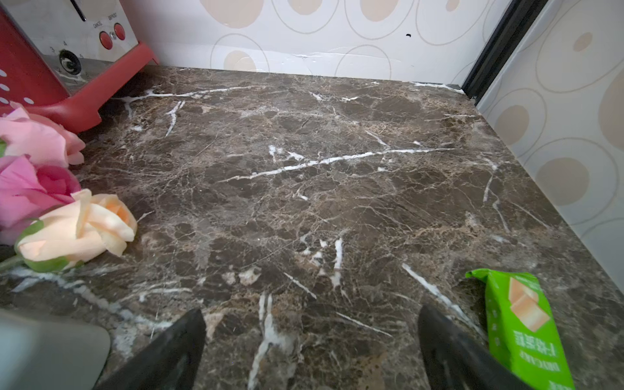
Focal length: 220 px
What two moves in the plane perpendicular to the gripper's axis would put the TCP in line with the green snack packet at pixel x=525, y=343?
right by 13.0 centimeters; down by 4.8 centimeters
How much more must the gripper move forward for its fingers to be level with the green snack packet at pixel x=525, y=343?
2.0 centimeters
